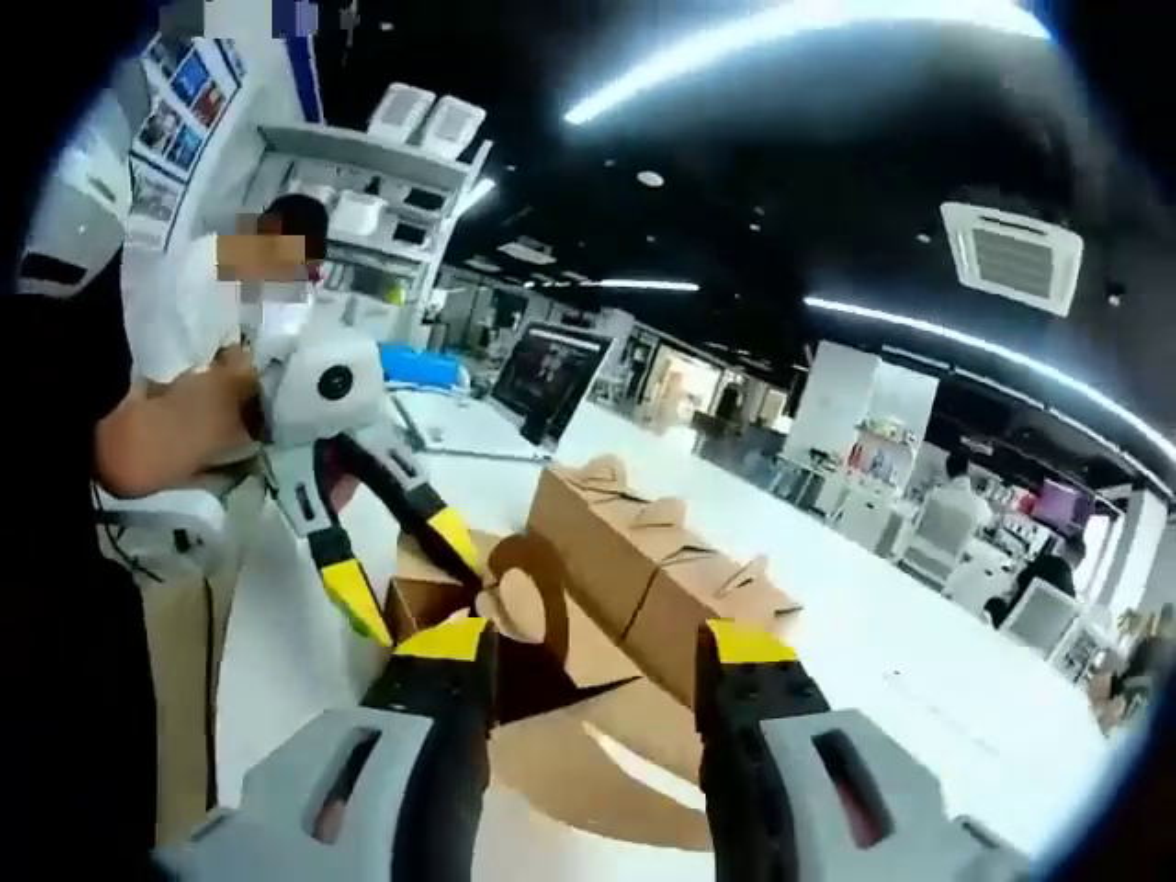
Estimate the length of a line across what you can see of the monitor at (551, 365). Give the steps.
True size ≈ 23.2 cm
Edges: (523, 424), (571, 327)
Size in the image = √((571 - 523)² + (424 - 327)²) = 108 px
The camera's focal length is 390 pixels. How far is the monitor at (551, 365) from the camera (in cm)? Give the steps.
Distance from the camera = focal length × true size / size in the image = 390 × 23.2 / 108 = 83.8 cm
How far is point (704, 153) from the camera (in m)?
2.109
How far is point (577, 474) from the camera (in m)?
0.410
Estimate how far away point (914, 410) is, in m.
2.908
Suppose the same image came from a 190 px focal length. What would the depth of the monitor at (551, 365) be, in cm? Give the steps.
Distance from the camera = focal length × true size / size in the image = 190 × 23.2 / 108 = 40.8 cm
